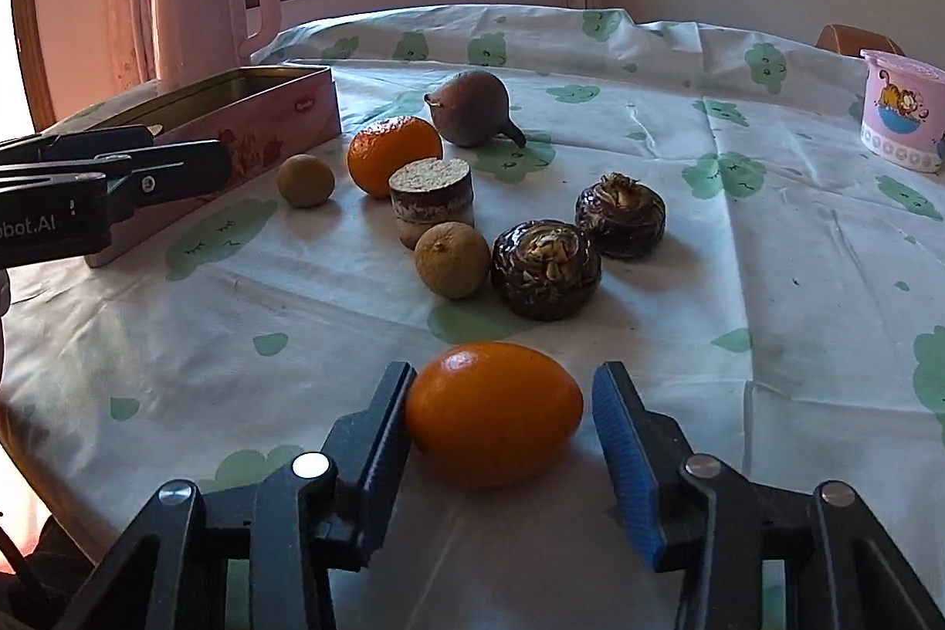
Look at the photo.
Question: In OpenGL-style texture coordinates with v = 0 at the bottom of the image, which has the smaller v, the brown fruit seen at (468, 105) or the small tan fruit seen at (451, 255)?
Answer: the small tan fruit

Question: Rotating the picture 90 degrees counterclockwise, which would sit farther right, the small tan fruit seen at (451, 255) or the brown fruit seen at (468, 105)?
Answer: the small tan fruit

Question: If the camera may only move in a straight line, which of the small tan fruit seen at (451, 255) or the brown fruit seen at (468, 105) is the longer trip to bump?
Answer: the brown fruit

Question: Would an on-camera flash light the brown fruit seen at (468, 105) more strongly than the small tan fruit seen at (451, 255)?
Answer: no

